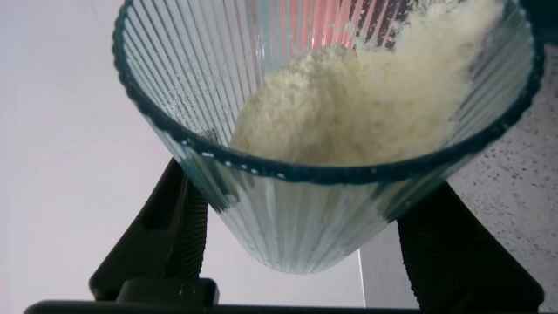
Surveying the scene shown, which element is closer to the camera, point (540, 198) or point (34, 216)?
point (540, 198)

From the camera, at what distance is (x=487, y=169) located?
0.234m

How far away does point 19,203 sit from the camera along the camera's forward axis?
0.440 m

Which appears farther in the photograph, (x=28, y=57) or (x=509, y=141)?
(x=28, y=57)

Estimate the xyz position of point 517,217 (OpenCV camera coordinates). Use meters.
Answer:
(0.199, 0.050, 0.227)

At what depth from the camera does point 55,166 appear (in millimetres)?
440

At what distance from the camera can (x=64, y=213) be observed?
46.3 centimetres

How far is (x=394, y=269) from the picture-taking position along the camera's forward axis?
508mm

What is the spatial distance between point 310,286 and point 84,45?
2.151ft

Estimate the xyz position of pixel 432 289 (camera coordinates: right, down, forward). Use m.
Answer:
(0.046, 0.039, 0.081)

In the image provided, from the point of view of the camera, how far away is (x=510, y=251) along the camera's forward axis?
24.9cm

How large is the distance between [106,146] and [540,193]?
530mm

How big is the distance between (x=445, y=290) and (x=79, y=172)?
52.3cm

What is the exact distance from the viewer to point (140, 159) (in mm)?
475

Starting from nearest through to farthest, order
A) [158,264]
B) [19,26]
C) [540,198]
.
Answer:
[158,264] → [540,198] → [19,26]

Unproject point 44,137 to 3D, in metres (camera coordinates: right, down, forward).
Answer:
(-0.349, -0.028, 0.425)

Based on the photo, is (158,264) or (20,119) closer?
(158,264)

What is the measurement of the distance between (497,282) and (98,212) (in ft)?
1.789

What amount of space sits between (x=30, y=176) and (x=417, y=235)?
1.794 ft

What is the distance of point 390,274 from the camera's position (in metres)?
0.541

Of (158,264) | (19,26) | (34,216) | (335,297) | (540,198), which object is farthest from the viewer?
(335,297)

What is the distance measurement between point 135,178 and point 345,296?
586 mm

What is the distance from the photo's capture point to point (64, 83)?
0.413 m
